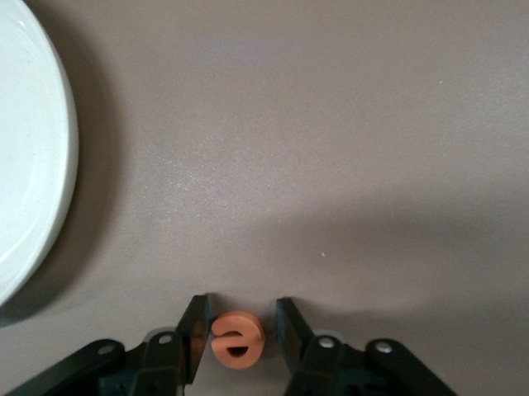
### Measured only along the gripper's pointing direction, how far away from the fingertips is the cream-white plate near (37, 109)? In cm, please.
Roughly 2.0 centimetres.

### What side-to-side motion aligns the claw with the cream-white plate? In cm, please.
11.2 centimetres left.

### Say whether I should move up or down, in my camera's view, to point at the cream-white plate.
Up.

